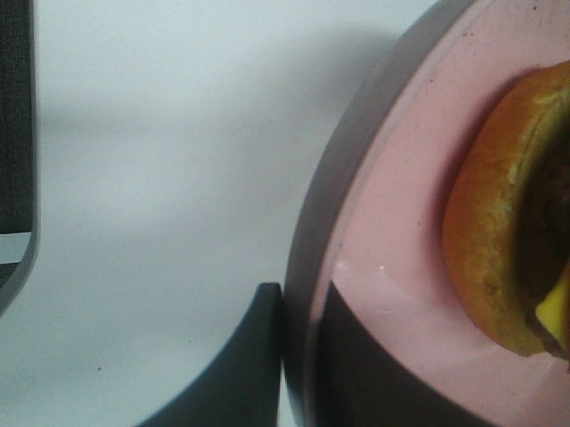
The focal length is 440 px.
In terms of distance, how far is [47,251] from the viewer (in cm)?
17.7

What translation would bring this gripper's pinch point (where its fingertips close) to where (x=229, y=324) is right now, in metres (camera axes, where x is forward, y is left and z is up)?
(0.123, 0.031, -0.038)

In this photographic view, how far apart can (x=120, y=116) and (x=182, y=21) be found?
44 mm

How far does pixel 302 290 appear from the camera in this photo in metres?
0.095

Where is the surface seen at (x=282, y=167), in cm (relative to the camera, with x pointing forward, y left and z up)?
(22.6, 0.1, 1.5)

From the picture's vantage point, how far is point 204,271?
222 millimetres

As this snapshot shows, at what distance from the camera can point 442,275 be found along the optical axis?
145 mm

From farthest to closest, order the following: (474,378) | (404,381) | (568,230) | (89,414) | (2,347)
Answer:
(89,414), (2,347), (474,378), (568,230), (404,381)

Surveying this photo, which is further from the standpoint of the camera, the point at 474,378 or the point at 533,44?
the point at 474,378

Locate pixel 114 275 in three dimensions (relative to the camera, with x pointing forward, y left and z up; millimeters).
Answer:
(196, 75, -34)

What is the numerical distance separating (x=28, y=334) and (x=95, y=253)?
0.042m

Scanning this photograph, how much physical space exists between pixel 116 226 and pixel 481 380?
152mm

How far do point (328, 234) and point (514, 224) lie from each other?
69mm

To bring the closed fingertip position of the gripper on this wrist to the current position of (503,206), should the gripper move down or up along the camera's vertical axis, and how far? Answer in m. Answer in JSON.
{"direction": "up", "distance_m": 0.029}

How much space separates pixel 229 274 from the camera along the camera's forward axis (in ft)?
0.759

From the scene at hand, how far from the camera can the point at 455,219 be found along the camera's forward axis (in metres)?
0.137

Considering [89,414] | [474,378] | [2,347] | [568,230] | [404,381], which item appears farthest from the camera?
[89,414]

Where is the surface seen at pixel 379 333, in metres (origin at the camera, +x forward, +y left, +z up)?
(0.135, -0.029, -0.041)

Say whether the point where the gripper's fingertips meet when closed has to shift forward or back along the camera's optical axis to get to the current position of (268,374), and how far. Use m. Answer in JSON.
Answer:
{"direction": "back", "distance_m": 0.046}

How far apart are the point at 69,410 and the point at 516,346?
191mm

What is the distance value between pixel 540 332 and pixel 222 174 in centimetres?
13.9

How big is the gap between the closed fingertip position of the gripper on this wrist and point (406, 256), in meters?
0.042

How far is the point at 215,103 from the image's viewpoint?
0.637 feet

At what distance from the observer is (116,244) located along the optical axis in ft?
0.627

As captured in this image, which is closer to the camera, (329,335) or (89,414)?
(329,335)

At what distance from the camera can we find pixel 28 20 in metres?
0.153

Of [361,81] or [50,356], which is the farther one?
[361,81]
